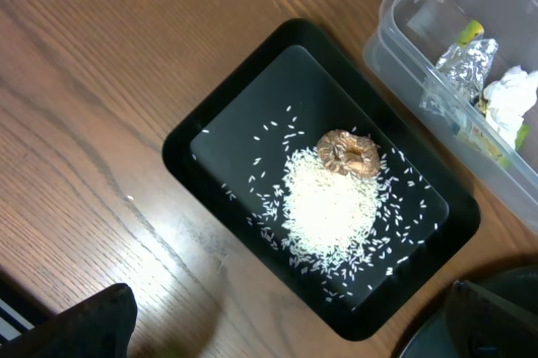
I need the length of the black tray at <296, 74>. Reply in plain English.
End to end, the black tray at <296, 74> spans about 11.0 in.
How far is the black tray at <296, 74> from the foil wad at <464, 65>? Reply in plain English.
The direct distance between the black tray at <296, 74> and the foil wad at <464, 65> works out to 6.4 in.
Planning a pinch grasp on the black tray at <296, 74>: how wide is it? Reply in plain English.
The width across the black tray at <296, 74> works out to 7.8 in.
depth of the foil wad at <464, 65>
Reply in plain English.
In this image, the depth of the foil wad at <464, 65> is roughly 12.6 in.
How far does the black tray at <296, 74> lie from the point of view of this shot? Reply in plain English.
The black tray at <296, 74> has a depth from the camera of 13.0 in.
